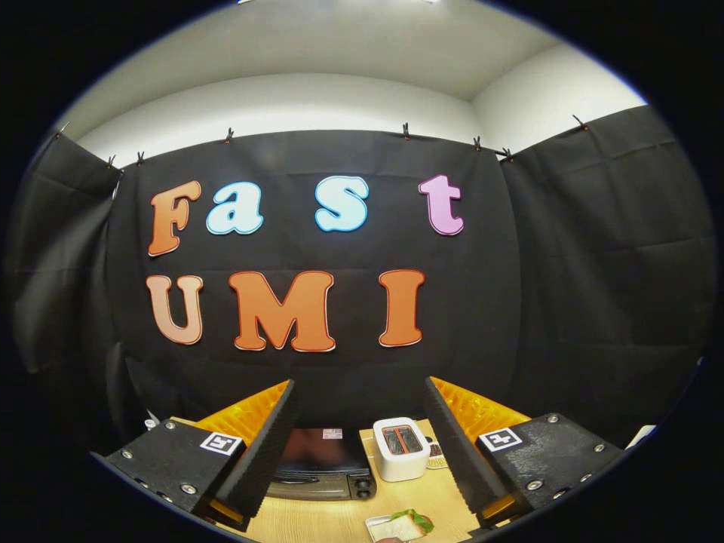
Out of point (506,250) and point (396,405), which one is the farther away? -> Point (506,250).
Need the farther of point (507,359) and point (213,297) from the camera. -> Point (507,359).
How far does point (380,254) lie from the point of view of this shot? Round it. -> About 86 cm.
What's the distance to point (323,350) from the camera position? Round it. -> About 79 cm.
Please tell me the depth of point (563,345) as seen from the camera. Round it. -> About 75 cm.
